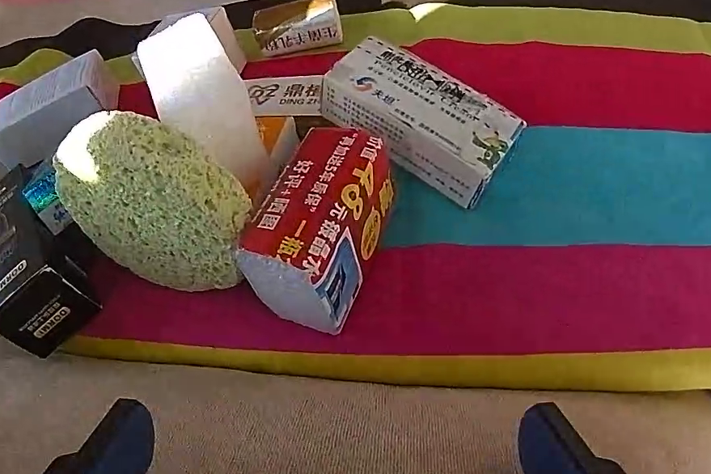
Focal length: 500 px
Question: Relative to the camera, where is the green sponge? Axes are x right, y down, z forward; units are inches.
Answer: [-2.3, -0.9, 5.6]

